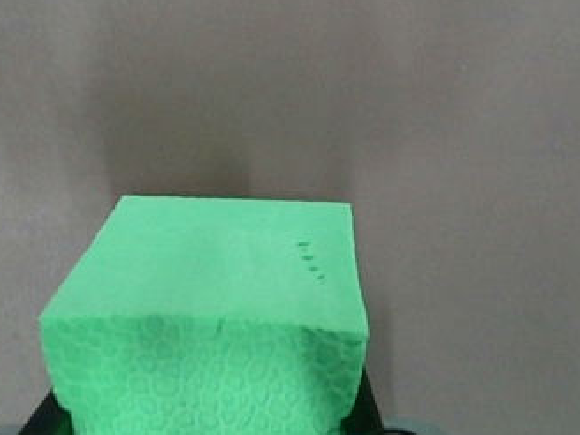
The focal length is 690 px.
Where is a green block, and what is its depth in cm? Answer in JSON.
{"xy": [204, 335], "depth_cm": 12.1}
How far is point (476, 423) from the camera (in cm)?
21.6
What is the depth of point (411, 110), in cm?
18.9
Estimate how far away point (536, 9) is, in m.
0.186
